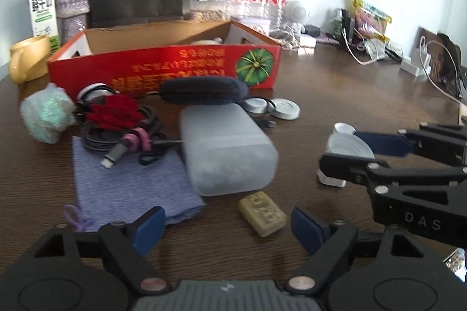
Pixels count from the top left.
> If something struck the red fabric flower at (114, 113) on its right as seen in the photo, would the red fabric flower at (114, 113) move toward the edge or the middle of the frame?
the edge
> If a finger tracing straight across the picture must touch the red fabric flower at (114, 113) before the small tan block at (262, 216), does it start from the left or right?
left
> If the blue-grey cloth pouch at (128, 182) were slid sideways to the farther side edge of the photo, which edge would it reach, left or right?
right
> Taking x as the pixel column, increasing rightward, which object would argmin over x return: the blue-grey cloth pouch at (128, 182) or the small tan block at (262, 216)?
the blue-grey cloth pouch
